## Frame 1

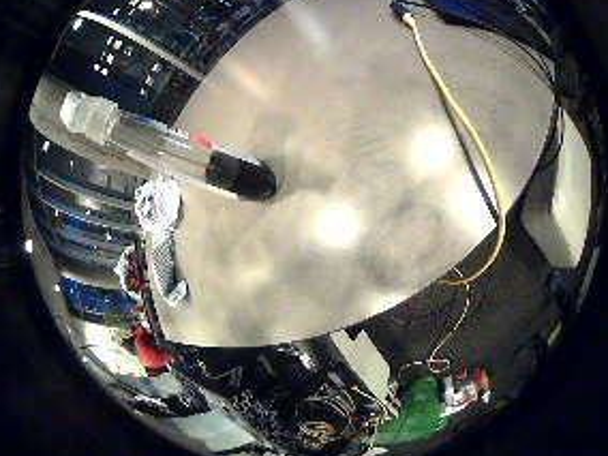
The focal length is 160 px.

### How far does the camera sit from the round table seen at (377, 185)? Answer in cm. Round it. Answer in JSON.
{"answer_cm": 13}

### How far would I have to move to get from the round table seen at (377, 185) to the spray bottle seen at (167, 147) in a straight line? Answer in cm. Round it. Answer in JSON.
{"answer_cm": 17}

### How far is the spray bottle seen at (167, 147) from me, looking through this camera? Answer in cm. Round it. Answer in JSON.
{"answer_cm": 9}

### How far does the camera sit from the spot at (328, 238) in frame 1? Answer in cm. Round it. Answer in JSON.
{"answer_cm": 15}

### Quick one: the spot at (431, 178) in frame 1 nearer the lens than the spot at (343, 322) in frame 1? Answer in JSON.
{"answer": true}

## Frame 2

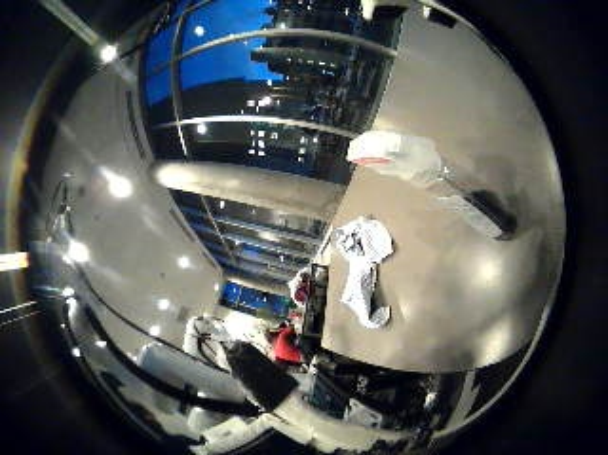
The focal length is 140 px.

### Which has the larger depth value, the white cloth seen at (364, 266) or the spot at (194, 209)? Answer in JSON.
{"answer": "spot at (194, 209)"}

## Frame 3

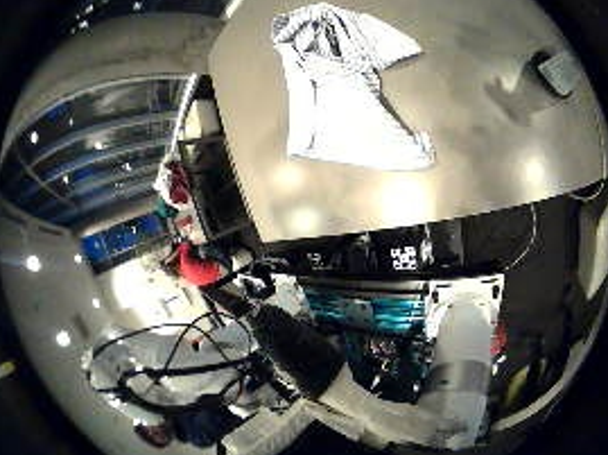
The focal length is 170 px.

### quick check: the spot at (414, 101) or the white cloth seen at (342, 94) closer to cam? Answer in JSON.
{"answer": "spot at (414, 101)"}

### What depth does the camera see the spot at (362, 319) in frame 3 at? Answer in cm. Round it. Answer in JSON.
{"answer_cm": 38}

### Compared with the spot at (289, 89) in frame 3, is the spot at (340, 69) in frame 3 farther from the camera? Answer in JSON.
{"answer": false}

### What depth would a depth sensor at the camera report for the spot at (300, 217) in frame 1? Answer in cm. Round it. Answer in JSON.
{"answer_cm": 17}

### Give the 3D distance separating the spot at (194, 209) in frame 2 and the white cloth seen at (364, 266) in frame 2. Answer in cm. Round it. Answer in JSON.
{"answer_cm": 489}

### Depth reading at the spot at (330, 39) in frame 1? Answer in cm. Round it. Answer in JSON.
{"answer_cm": 15}

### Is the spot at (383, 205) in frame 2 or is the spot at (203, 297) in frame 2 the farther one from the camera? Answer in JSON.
{"answer": "spot at (203, 297) in frame 2"}

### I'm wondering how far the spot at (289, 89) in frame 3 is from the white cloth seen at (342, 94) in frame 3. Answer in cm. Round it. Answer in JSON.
{"answer_cm": 16}

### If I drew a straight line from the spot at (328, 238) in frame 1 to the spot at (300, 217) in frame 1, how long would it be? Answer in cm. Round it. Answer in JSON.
{"answer_cm": 4}

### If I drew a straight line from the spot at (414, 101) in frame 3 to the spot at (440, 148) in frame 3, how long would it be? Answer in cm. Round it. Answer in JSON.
{"answer_cm": 9}

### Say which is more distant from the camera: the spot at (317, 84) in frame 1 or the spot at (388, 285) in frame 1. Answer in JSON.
{"answer": "spot at (317, 84) in frame 1"}

